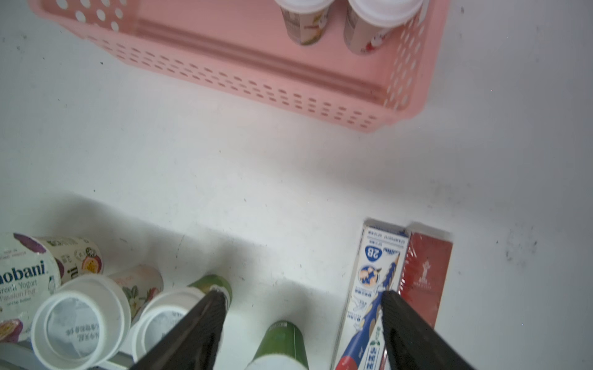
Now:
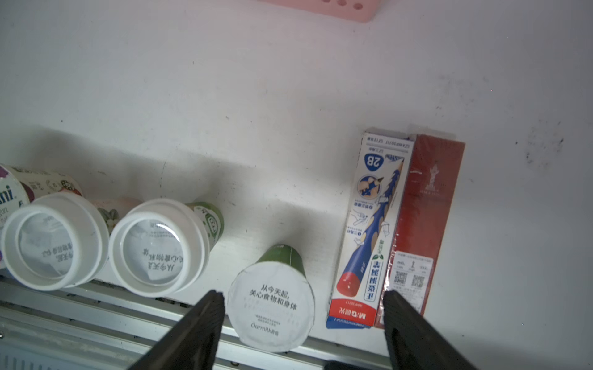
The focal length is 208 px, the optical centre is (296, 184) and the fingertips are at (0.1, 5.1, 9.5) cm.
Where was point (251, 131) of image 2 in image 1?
[264, 214]
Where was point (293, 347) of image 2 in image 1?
out of view
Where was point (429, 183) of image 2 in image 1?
[422, 277]
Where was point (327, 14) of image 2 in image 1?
[335, 123]
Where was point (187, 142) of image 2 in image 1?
[206, 219]
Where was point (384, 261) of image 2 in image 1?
[381, 348]
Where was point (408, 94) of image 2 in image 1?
[403, 193]
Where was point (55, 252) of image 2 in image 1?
[77, 331]
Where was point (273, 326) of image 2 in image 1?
out of view
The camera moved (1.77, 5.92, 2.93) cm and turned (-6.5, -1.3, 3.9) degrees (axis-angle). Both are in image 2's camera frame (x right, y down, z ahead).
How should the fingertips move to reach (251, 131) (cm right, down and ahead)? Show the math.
Match in image 1: (264, 214)
Lens distortion: small, but non-square pixels can throw off triangulation
Depth ≈ 22.0 cm
Right of the camera ≈ -4.8 cm
Down from the camera ≈ -5.2 cm
From the fingertips = (right, down, depth) - fingertips = (-4.8, -5.2, 22.0) - (0.1, 5.1, 9.5) = (-4.9, -10.3, 12.5) cm
If I closed now, would that point be between the fingertips? no
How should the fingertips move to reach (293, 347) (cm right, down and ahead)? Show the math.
Match in image 1: out of view, so can't triangulate
Depth ≈ 15.4 cm
Right of the camera ≈ -0.2 cm
Down from the camera ≈ 11.3 cm
From the fingertips = (right, down, depth) - fingertips = (-0.2, 11.3, 15.4) - (0.1, 5.1, 9.5) = (-0.3, 6.2, 5.9) cm
If I closed now, would that point be between the fingertips? no
